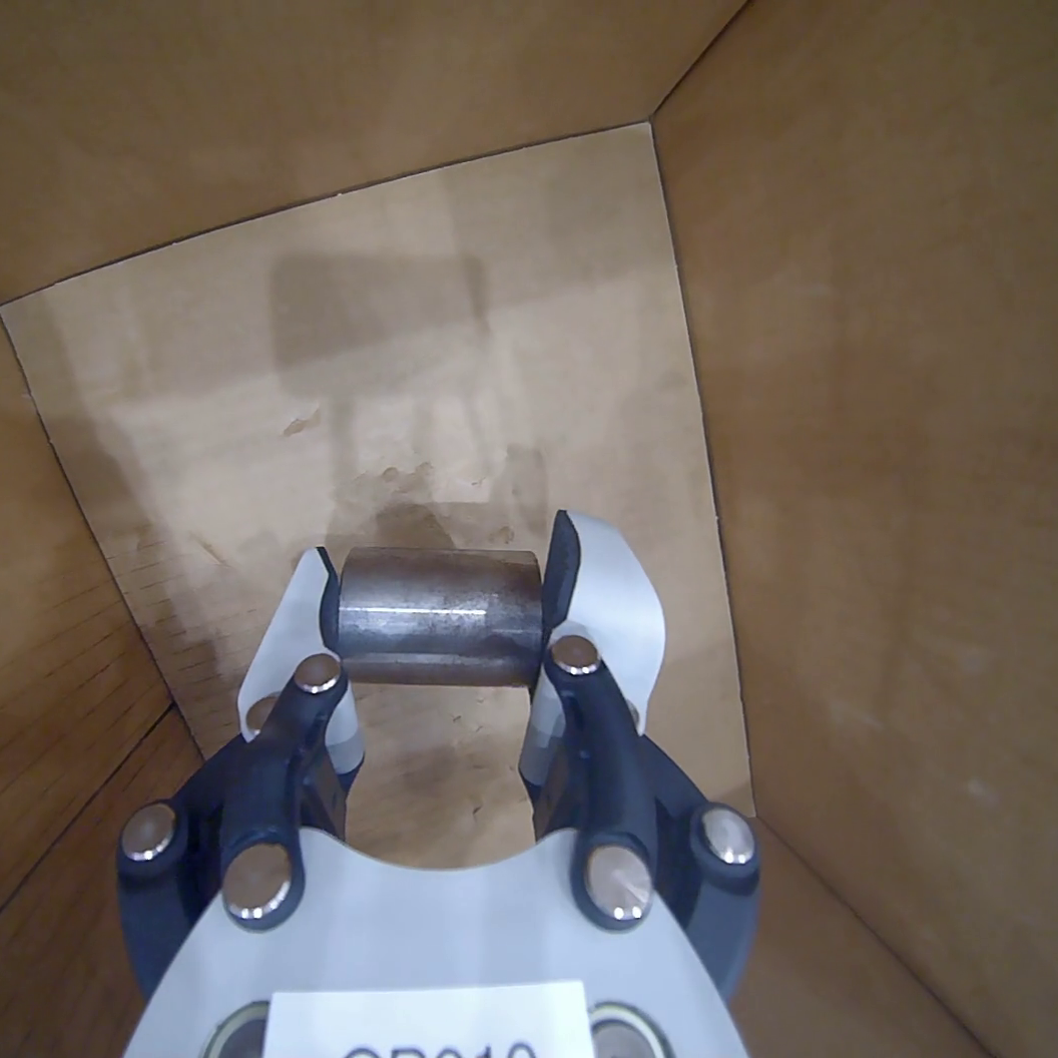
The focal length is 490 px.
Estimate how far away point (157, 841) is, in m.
0.066
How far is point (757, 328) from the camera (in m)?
0.136
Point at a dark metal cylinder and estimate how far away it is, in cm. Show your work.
Position in the image: (435, 616)
Opposite edges: (434, 686), (437, 550)
Size in pixels = √((437 − 434)² + (686 − 550)²) = 136 px
True size ≈ 3.2 cm
Distance = focal length × true size / size in pixels = 490 × 3.2 / 136 = 11.5 cm
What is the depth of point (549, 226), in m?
0.156
